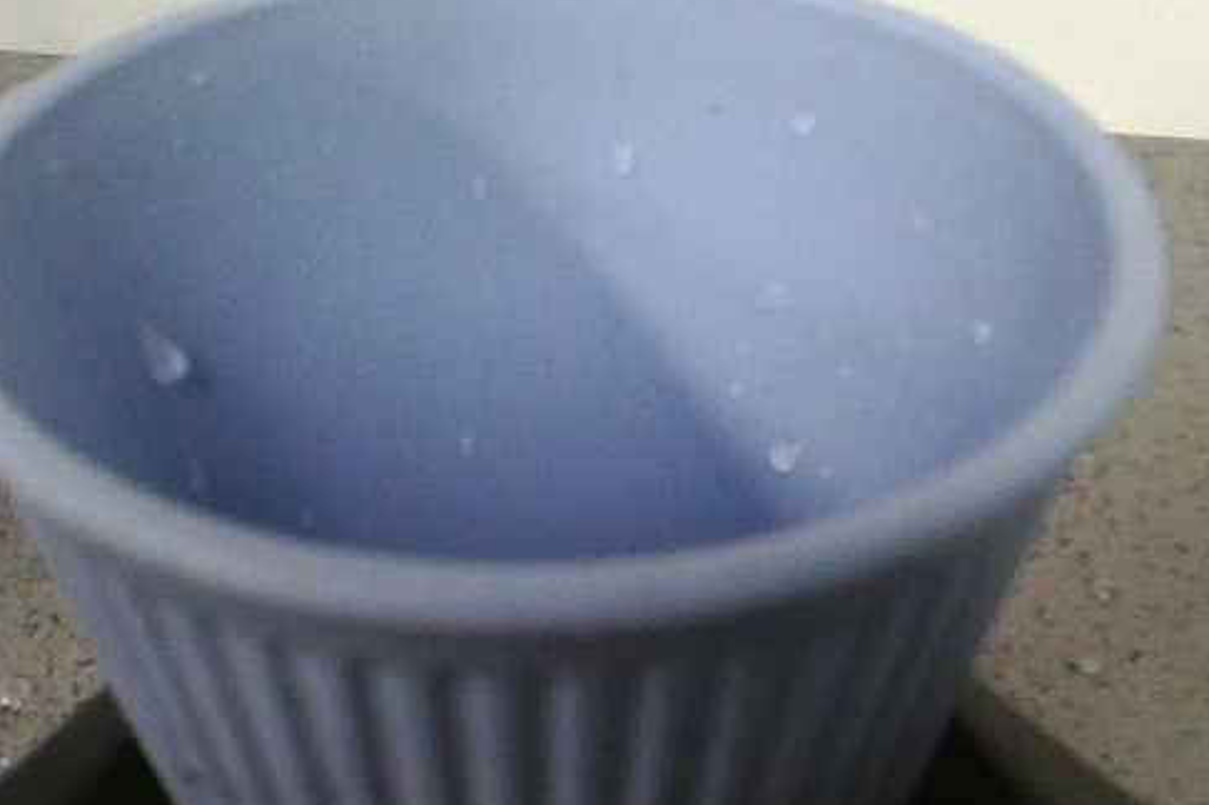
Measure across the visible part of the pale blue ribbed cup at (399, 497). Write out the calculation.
True span ≈ 5.4 cm
Opposite edges: (16, 497), (1048, 497)
Apparent span = 1048 - 16 = 1032 px
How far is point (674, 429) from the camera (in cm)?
12.9
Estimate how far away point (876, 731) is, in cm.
7.3
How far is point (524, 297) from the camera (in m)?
0.125
